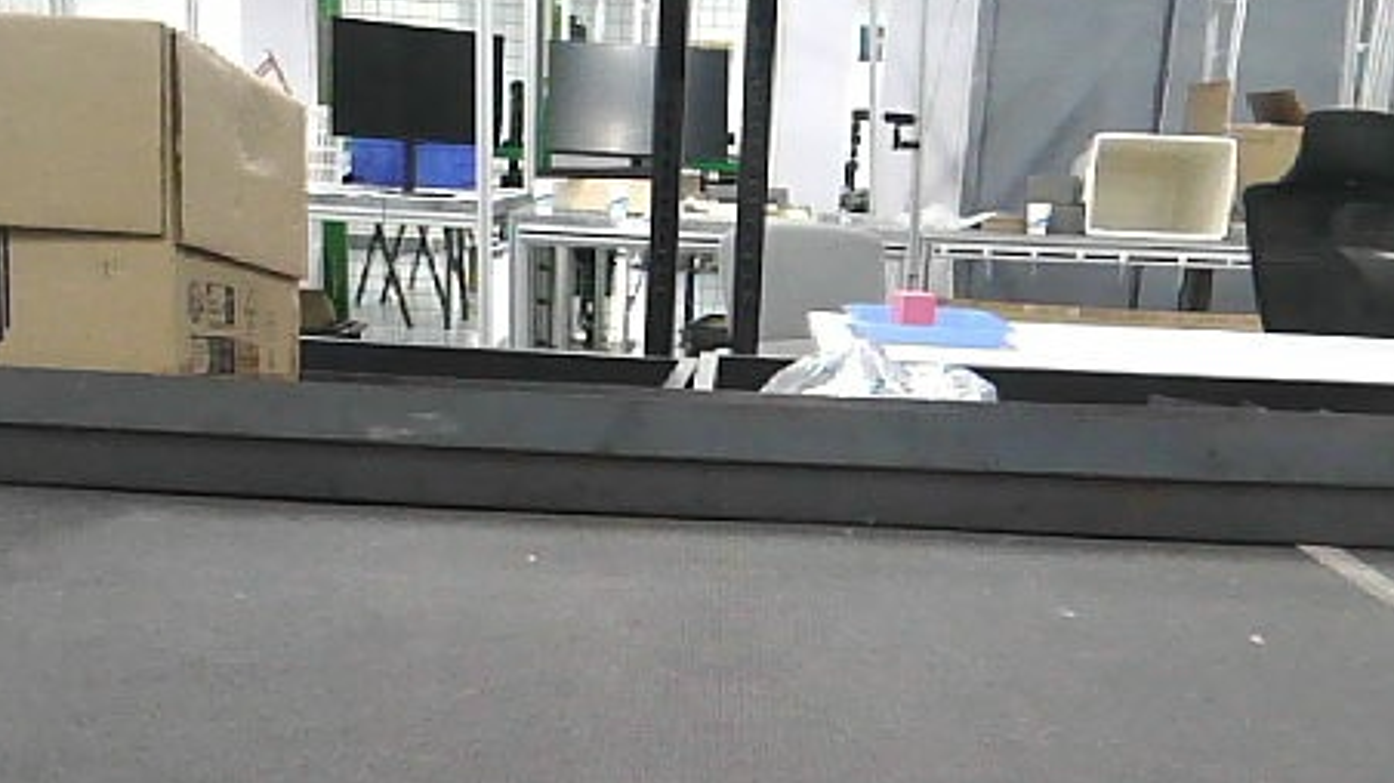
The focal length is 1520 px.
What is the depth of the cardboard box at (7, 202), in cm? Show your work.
True size ≈ 20.6 cm
Endpoints: (0, 360), (17, 15)
Size in pixels = √((17 − 0)² + (360 − 15)²) = 345 px
Distance from the camera = focal length × true size ÷ size in pixels = 1520 × 20.6 ÷ 345 = 90.8 cm
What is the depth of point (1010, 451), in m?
0.934
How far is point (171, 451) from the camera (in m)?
0.960
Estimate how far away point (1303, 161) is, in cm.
263.7
